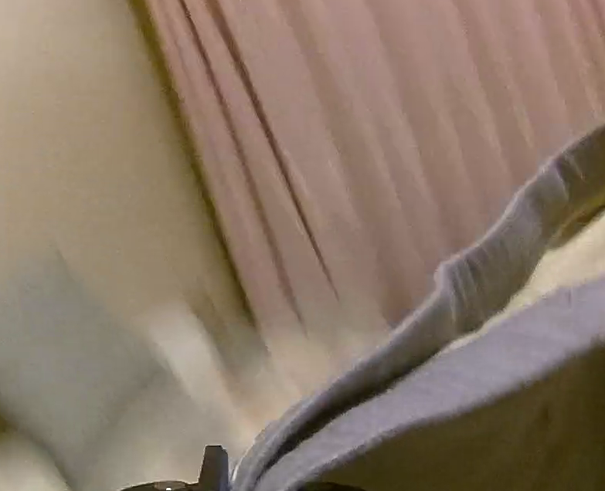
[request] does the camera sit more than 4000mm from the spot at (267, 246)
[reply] no
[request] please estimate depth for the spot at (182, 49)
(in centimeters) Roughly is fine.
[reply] 190cm
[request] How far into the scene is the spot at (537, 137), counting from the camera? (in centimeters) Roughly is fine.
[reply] 170cm
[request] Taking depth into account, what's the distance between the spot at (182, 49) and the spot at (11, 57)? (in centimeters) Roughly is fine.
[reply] 68cm
